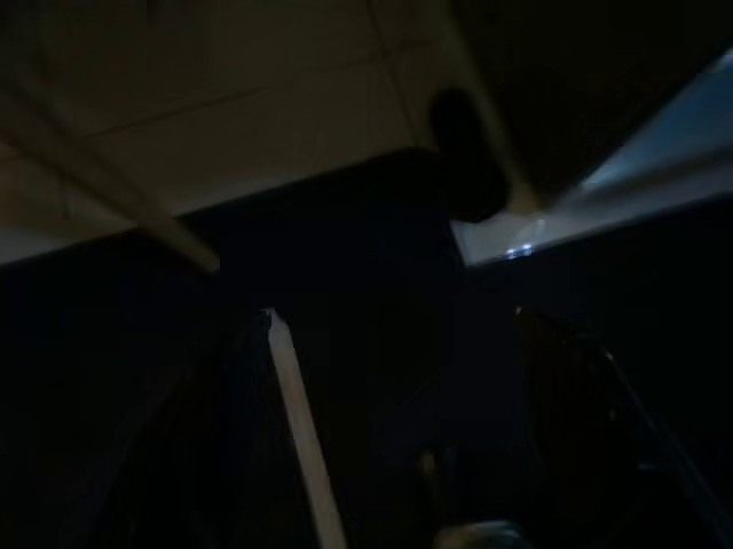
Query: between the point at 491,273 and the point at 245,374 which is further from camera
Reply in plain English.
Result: Of the point at 491,273 and the point at 245,374, the camera is farther from the point at 491,273.
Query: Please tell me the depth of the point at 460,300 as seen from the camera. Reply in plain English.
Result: The range from the camera to the point at 460,300 is 26.3 in.
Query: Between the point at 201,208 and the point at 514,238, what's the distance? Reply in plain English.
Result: A string stretched from the point at 201,208 to the point at 514,238 would measure 18.8 in.
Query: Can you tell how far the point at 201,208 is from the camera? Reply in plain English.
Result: From the lens, the point at 201,208 is about 28.0 in away.
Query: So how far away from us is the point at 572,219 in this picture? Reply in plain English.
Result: Seen from the camera, the point at 572,219 lies at a depth of 27.1 in.
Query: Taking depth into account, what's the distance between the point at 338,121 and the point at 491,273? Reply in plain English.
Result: Measured point to point, the point at 338,121 and the point at 491,273 are 13.3 in apart.
